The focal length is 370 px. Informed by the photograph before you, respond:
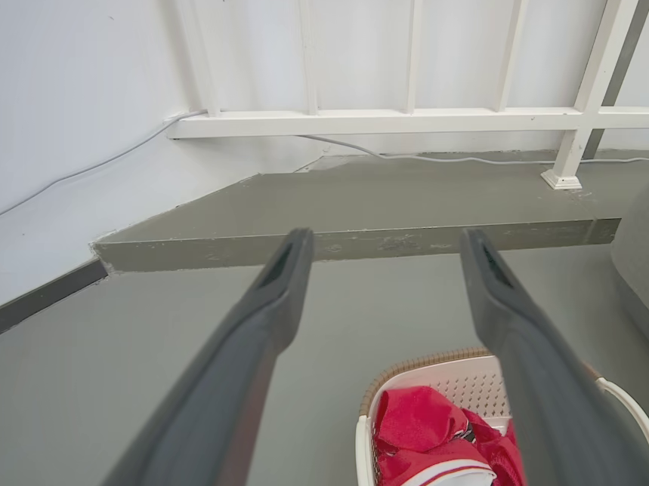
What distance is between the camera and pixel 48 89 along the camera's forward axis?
57.1 cm

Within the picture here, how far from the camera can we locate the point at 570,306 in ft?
2.034

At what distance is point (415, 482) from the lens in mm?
365

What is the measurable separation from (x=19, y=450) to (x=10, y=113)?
1.507 feet

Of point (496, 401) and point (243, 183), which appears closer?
point (496, 401)

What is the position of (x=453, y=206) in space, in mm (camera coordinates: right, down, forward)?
(275, -78, 762)

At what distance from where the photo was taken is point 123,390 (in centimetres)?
58.8

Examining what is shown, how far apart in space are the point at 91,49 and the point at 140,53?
0.233ft

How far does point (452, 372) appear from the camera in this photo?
443mm

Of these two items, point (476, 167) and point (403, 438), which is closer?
point (403, 438)

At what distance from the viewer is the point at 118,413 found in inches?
22.14

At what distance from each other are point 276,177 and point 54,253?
43.9 centimetres

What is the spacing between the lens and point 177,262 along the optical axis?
2.505 feet

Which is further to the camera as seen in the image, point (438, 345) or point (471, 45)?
point (471, 45)

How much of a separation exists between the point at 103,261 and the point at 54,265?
77 millimetres

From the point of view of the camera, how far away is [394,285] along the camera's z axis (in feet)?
2.289

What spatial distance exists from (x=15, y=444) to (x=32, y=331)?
0.675 ft

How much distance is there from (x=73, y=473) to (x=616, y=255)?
836mm

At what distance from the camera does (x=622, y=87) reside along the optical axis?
0.826 m

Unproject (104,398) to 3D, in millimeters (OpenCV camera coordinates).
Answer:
(-313, 222, 580)

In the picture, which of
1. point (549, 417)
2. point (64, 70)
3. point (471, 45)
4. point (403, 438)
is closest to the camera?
point (549, 417)

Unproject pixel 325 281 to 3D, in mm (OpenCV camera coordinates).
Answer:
(3, 72, 723)

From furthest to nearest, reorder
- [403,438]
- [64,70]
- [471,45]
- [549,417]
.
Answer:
[471,45], [64,70], [403,438], [549,417]
